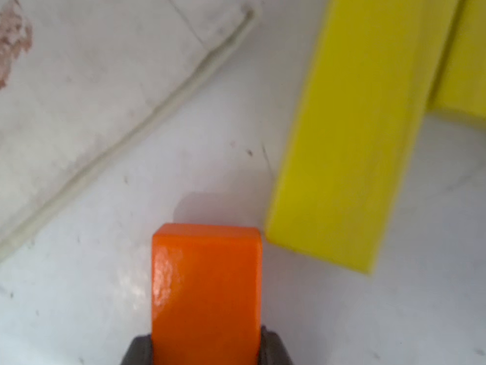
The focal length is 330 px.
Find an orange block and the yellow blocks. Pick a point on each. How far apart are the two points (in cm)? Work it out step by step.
Orange block: at (206, 279), depth ≈ 8.5 cm
Yellow blocks: at (372, 72), depth ≈ 8.5 cm
Gap across the image ≈ 6.6 cm
Depth gap = 8.5 − 8.5 = 0.0 cm
Total distance = √(gap across the image² + depth gap²) = √(6.6² + 0.0²) = 6.6 cm
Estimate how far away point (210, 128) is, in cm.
10.1
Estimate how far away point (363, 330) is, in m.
0.10
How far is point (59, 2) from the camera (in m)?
0.10
